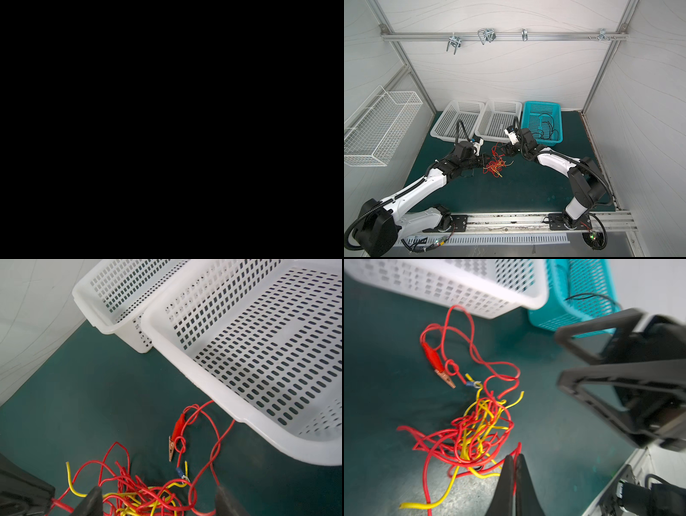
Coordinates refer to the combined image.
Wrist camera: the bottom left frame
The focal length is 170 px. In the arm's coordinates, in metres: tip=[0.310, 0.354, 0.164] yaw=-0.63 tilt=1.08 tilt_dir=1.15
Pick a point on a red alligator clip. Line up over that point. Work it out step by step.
Red alligator clip: at (177, 427)
Where the gripper would land: (197, 506)
Gap right in the image ≈ -0.014 m
Gap up in the image ≈ 0.097 m
Image right, in the arm's axes = (cos(yaw), sin(yaw)) = (cos(-0.63), sin(-0.63)) = (0.808, -0.589)
Image up, in the arm's axes = (-sin(yaw), cos(yaw)) = (0.589, 0.808)
Move = gap right × image right + gap up × image up = -0.014 × (0.808, -0.589) + 0.097 × (0.589, 0.808) = (0.046, 0.087) m
Target = tip + move = (0.310, 0.354) + (0.046, 0.087) = (0.356, 0.441) m
Length of the move = √(0.046² + 0.087²) = 0.098 m
Already lined up (within 0.02 m)? 0.098 ≥ 0.02, so no
